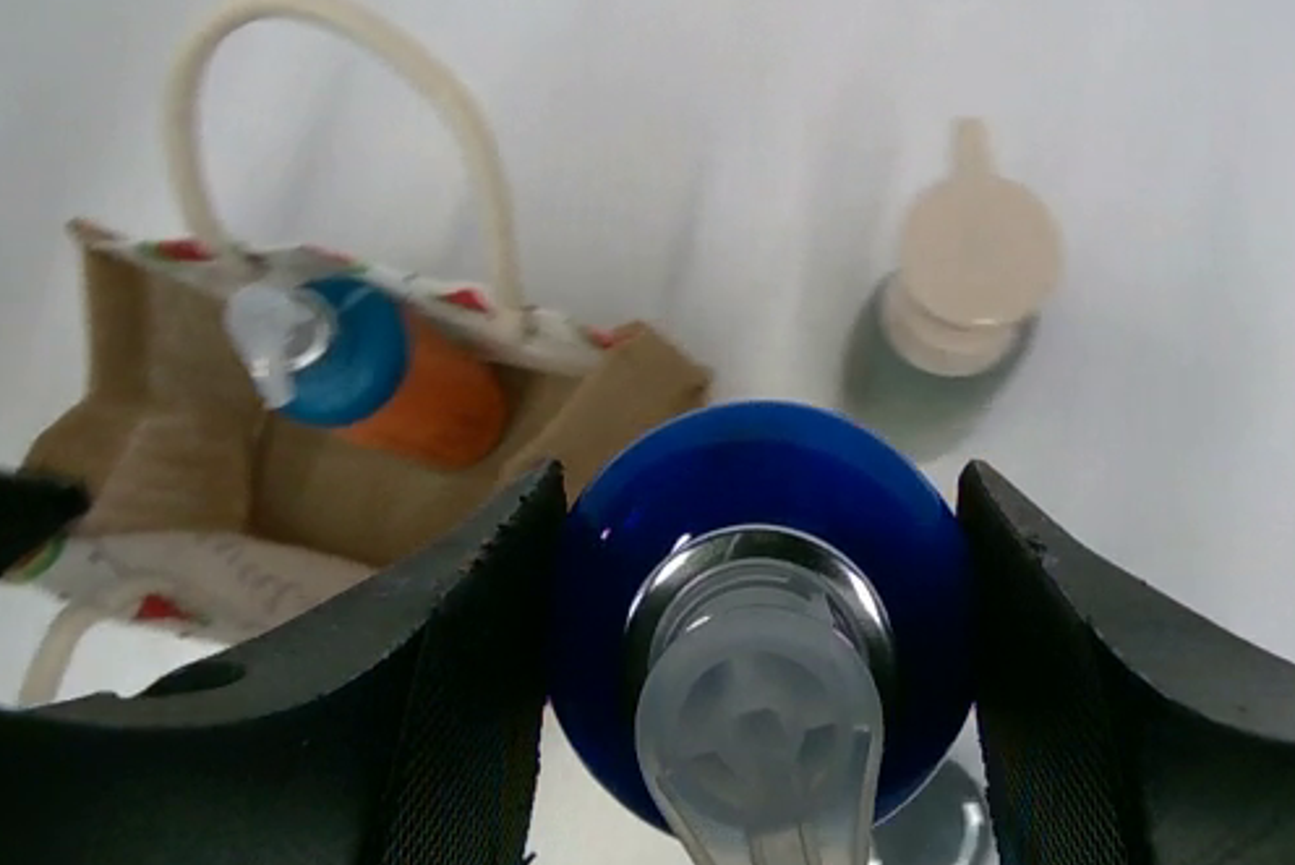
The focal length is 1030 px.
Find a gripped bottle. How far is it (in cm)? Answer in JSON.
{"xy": [753, 573], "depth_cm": 10.7}
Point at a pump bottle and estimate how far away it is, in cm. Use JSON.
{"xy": [972, 286], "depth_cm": 29.5}
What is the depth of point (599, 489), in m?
0.13
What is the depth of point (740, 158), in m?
0.53
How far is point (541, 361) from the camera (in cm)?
43.5
